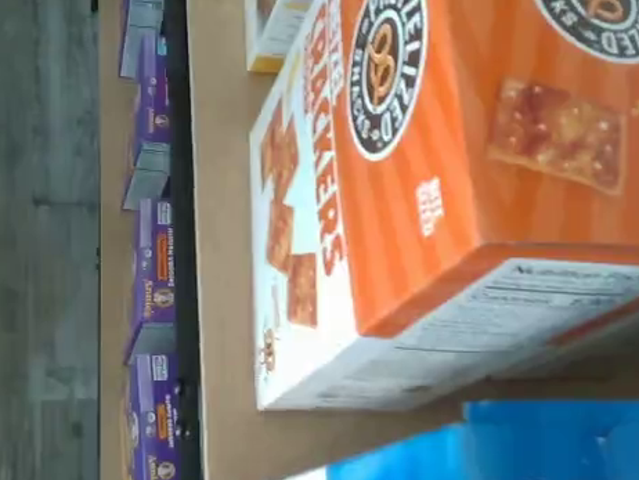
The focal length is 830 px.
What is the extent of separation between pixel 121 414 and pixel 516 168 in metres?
0.81

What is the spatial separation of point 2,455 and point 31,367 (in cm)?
10.9

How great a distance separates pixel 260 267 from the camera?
370 millimetres

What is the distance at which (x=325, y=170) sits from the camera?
0.28 m

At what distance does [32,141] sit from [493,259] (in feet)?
3.47

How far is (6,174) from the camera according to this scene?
3.670ft

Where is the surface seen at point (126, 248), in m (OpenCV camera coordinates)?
(-0.246, 0.011, 1.058)

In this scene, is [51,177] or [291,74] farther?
[51,177]

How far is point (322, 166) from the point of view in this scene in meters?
0.29

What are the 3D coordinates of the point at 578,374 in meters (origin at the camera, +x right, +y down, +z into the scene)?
(0.125, 0.064, 0.408)

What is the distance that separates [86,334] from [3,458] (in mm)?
176

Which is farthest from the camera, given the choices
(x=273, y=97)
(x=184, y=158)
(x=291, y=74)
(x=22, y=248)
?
(x=22, y=248)

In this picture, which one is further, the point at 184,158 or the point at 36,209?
the point at 36,209

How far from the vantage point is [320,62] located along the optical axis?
298 mm

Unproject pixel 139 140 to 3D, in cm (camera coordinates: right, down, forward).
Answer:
(-20.3, -11.2, 92.9)

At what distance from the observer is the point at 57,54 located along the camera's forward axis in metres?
1.21

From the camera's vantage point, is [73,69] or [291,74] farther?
[73,69]

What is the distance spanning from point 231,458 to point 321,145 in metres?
0.15

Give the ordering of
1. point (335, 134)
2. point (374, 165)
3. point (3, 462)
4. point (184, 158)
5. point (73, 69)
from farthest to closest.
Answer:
point (73, 69), point (3, 462), point (184, 158), point (335, 134), point (374, 165)

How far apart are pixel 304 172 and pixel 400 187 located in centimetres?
8.8

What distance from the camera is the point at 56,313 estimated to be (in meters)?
1.07

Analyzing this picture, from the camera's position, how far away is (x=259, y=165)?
1.268 ft

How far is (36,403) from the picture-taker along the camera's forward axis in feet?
3.36
